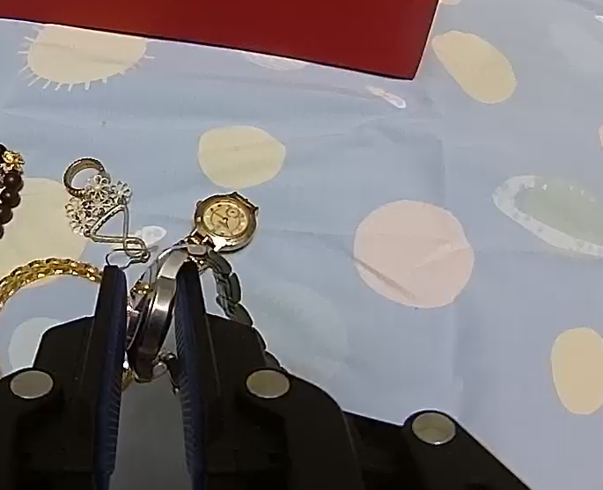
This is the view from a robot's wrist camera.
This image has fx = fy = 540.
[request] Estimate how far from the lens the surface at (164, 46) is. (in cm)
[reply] ~24.4 centimetres
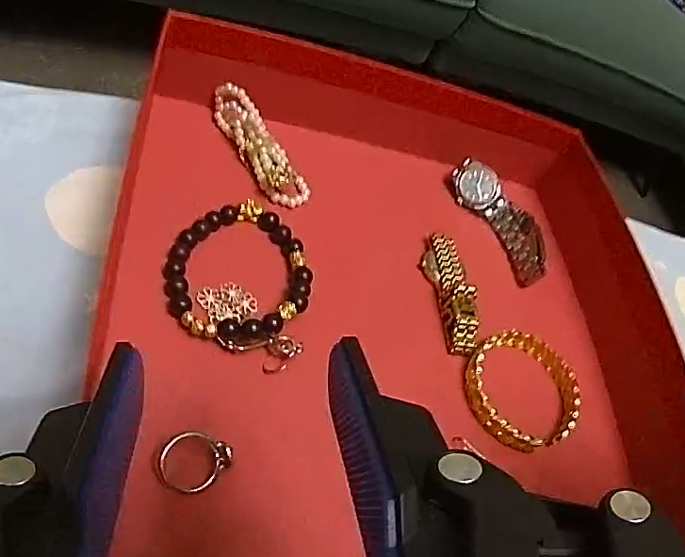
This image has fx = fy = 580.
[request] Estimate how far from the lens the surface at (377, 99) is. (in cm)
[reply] ~28.8 centimetres
